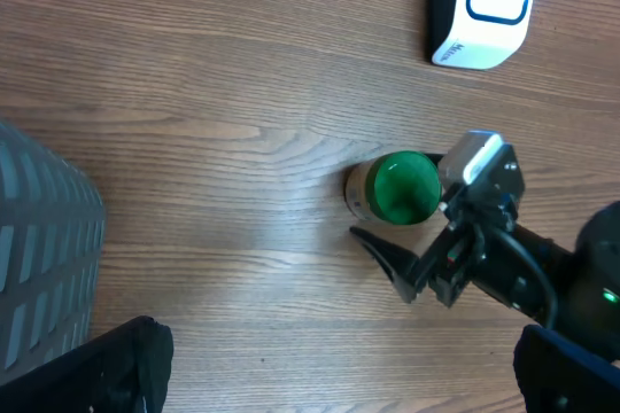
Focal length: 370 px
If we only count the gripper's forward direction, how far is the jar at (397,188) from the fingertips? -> 23 centimeters
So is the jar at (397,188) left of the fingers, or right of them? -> right
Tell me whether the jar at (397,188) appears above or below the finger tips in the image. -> above
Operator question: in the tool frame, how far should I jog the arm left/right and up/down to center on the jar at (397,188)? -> 5 centimeters right and 5 centimeters down
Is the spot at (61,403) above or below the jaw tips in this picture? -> below
